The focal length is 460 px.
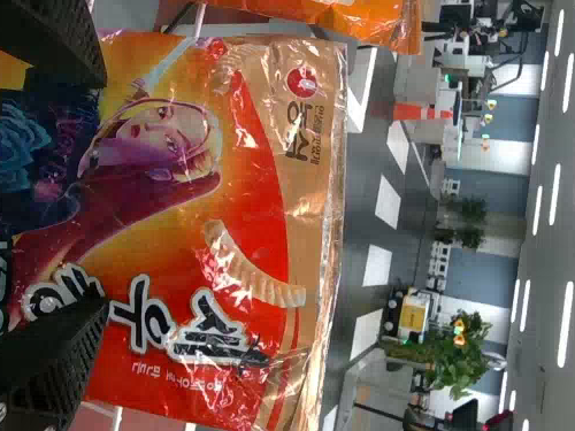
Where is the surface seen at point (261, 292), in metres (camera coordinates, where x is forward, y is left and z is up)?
(0.171, 0.010, -0.029)

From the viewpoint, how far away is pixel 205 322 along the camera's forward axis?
167mm

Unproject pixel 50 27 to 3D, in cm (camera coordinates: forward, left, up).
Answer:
(12.2, 6.6, 5.3)

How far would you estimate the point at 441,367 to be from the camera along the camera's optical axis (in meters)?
6.852

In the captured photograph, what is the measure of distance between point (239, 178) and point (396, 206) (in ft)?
22.341

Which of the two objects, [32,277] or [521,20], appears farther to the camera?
[521,20]

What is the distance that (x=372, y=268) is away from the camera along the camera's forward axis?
6.019m

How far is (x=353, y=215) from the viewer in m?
5.020

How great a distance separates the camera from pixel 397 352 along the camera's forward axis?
7.159m

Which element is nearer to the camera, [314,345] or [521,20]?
[314,345]

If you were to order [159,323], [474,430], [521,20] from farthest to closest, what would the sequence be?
[474,430], [521,20], [159,323]

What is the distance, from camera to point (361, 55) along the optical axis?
2090mm

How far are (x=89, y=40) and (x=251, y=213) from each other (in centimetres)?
8.1

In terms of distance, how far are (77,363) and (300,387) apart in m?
0.079

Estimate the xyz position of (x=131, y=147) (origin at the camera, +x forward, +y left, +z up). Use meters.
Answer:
(0.170, 0.059, 0.026)

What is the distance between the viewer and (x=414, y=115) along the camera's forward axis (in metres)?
5.712

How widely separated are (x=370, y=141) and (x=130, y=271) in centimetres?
518.7

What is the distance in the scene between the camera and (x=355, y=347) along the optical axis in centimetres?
594.6

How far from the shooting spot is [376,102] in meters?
5.208

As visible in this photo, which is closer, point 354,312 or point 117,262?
point 117,262

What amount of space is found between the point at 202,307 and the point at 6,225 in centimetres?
8.0

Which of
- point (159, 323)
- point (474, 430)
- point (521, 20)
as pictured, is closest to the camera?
point (159, 323)

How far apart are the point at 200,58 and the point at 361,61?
6.781 feet
